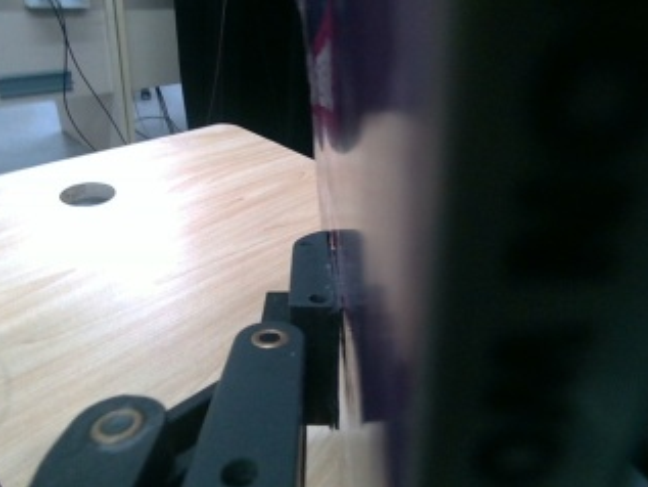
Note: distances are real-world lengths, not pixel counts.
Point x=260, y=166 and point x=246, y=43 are ninety-five centimetres apart.
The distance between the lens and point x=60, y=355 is twenty-seven centimetres.
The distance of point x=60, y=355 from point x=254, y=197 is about twenty-four centimetres.
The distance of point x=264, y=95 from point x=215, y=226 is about one hundred fourteen centimetres.
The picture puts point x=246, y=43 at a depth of one hundred thirty centimetres.
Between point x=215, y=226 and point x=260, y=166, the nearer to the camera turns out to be point x=215, y=226.
